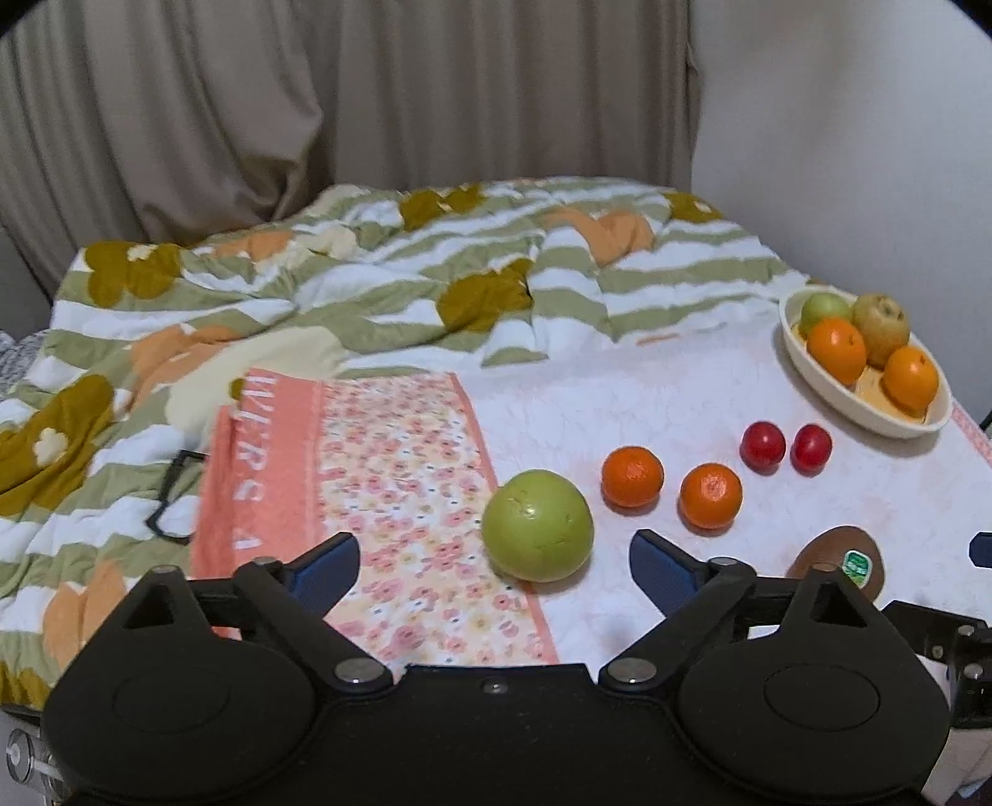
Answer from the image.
(1) Hey, how would you shift the pink floral towel at (384, 460) so it ends up where the green apple at (539, 519) is? Use the camera's left/right, up/down and forward/back. In metres, please. Use signs: + is right and up and forward. Return JSON.
Solution: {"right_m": 0.090, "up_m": -0.022, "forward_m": -0.081}
(2) Is the green apple at (539, 519) less than 0.04 m in width? Return JSON.
Solution: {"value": false}
